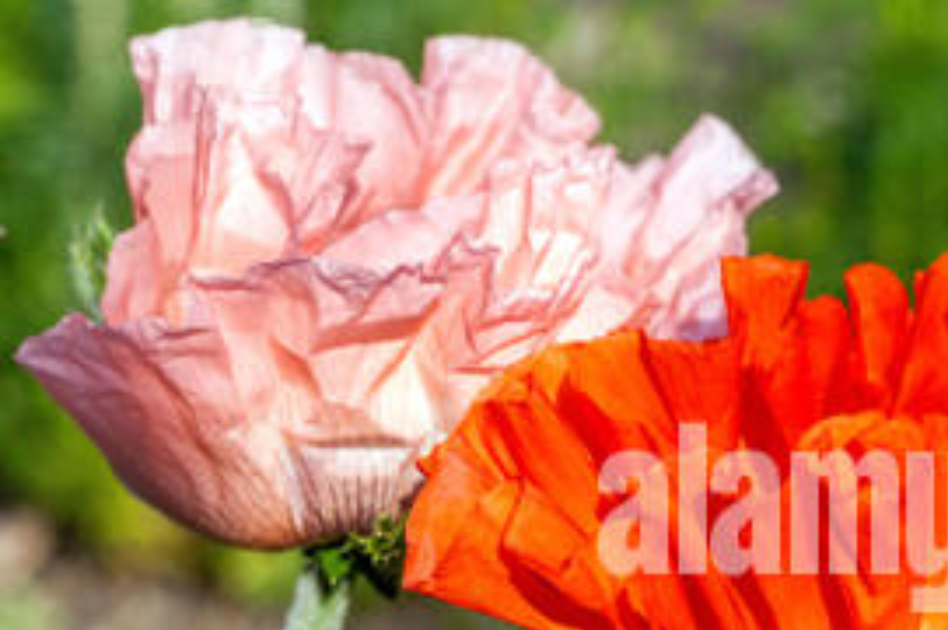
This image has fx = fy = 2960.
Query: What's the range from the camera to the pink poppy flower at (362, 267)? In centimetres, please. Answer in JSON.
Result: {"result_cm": 36.8}
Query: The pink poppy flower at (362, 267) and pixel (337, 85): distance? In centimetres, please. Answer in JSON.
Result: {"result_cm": 4.5}
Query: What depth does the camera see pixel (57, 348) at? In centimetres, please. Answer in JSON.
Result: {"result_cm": 36.7}
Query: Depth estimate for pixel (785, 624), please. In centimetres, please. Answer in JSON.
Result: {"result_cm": 34.0}
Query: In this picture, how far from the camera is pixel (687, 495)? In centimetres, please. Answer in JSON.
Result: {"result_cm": 33.4}
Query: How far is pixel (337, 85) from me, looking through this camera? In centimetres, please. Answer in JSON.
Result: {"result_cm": 40.2}
